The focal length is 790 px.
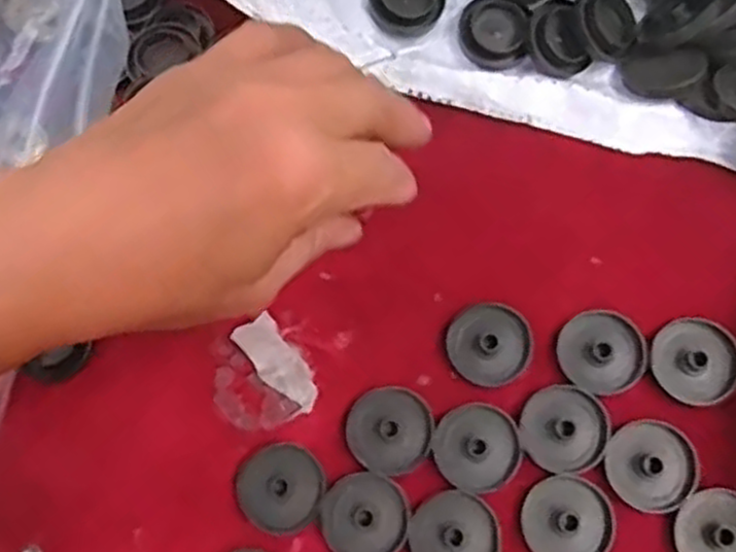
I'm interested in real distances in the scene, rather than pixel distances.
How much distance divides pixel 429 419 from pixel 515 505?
4.4cm

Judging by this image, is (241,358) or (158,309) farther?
(241,358)

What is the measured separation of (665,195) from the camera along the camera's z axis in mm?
327

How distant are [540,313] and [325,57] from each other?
0.133m

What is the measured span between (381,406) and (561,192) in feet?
0.386

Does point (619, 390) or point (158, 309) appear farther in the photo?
point (619, 390)

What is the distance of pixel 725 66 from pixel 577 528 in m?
0.196

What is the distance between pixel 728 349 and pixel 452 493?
0.392 ft

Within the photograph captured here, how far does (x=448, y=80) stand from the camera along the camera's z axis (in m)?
0.339

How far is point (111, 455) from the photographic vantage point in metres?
0.311

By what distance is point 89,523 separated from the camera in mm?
304

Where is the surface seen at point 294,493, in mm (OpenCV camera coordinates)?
(-28, 83, 300)

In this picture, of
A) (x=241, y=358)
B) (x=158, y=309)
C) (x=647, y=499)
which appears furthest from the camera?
(x=241, y=358)

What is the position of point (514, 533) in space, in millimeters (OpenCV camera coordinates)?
(54, 95, 292)

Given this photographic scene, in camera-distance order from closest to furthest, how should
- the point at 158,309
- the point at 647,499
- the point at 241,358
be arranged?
the point at 158,309 < the point at 647,499 < the point at 241,358

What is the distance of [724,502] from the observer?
0.950 feet

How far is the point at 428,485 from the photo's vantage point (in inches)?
11.73

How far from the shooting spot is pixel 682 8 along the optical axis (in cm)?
32.5

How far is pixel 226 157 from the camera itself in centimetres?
22.3

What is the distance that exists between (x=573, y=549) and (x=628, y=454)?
40 mm

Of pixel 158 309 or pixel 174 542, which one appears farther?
pixel 174 542

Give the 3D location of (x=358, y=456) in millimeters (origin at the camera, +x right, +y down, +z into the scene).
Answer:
(-4, 70, 304)

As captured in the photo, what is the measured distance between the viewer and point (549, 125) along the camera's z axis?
13.26 inches
